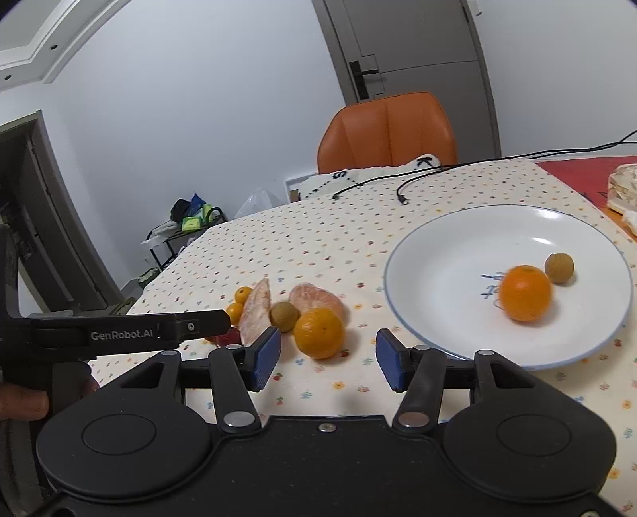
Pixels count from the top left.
i need the depth for the white plate at 446,254
No need to be exact.
Roughly 0.3 meters.

What depth would a depth sensor at the camera report for the surface at 399,222? No need to be exact.
About 0.4 meters.

For the surface at 460,118 and the small brown fruit at 559,268, which is farther from the camera?
Probably the surface at 460,118.

The surface at 317,70 is less than 3 meters from camera, true? (Y/N)
Y.

Need depth of the surface at 218,58 from the camera. No need to be exact.
Roughly 1.4 meters.

Less than 3 meters from the camera: is that where the surface at 121,86 is? (Y/N)
Y.

camera to the surface at 111,250 distance pls
No need to be exact.
That's 2.3 meters.

